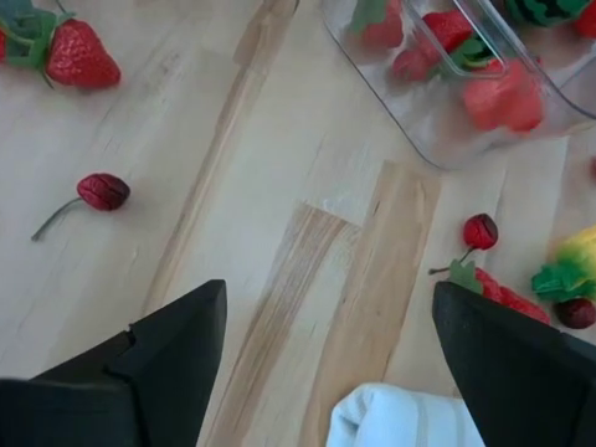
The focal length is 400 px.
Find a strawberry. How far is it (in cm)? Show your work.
Location: (81, 63)
Edge pixels: (79, 85), (93, 30)
Apparent size = √((93 - 79)² + (85 - 30)²) = 57 px
Real size ≈ 2.8 cm
Distance = focal length · real size / apparent size = 400 · 2.8 / 57 = 19.6 cm
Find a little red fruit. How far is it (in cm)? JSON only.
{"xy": [577, 312], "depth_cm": 25.6}
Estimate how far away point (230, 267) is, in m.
0.22
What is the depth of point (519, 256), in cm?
27.2
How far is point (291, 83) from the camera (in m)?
0.25
